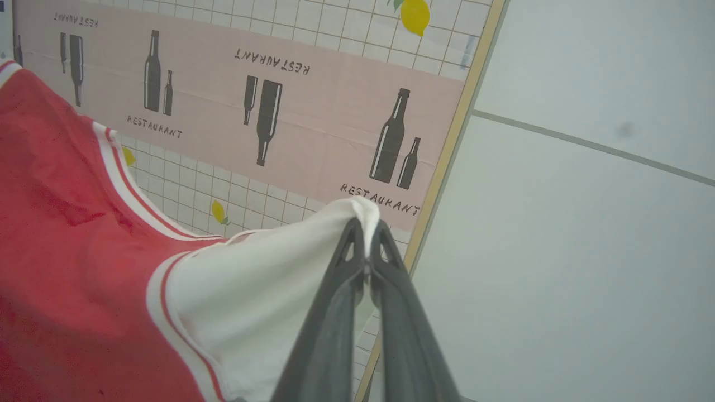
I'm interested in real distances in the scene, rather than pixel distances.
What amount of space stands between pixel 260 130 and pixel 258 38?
18.5cm

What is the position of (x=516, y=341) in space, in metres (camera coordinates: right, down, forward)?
(0.456, 0.407, 0.775)

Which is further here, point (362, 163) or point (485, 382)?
point (485, 382)

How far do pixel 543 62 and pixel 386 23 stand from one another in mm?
344

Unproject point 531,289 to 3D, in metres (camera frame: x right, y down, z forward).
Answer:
(0.466, 0.240, 0.729)

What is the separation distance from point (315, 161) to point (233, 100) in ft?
0.747

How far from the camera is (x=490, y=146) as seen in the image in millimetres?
654

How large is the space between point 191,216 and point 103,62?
1.410 ft

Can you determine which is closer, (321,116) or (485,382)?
(321,116)

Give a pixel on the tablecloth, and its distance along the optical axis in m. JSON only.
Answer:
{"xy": [329, 128], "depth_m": 0.577}

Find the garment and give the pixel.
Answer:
[62,223]

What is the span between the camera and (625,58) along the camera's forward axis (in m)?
0.529

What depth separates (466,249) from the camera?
28.88 inches

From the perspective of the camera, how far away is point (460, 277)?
2.488ft

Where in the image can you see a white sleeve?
(262, 296)

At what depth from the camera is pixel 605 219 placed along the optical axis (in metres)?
0.652

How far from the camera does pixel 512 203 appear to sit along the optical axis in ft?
2.237

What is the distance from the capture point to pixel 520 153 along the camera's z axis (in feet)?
2.123

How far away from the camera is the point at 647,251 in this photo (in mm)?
651

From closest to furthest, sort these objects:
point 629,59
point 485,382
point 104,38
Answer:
point 629,59 < point 104,38 < point 485,382

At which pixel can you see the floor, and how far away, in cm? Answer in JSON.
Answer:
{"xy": [586, 252], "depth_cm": 67.9}
